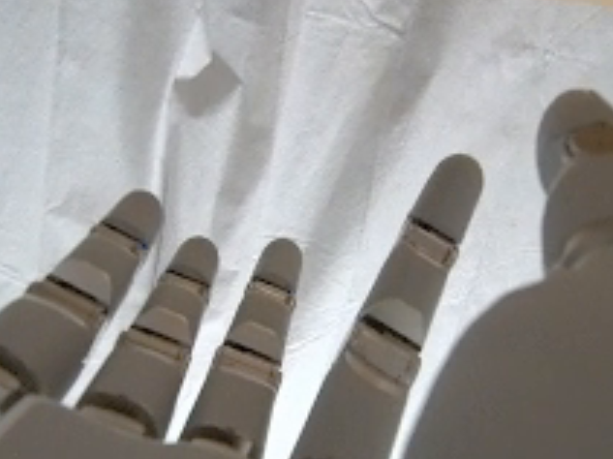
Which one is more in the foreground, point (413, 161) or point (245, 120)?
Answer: Point (245, 120)
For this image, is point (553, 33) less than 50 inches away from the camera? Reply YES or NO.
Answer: YES
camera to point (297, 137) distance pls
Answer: 28.8 inches
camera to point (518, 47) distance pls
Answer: 31.2 inches
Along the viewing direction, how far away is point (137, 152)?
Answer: 25.6 inches
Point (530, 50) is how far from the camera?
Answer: 31.6 inches
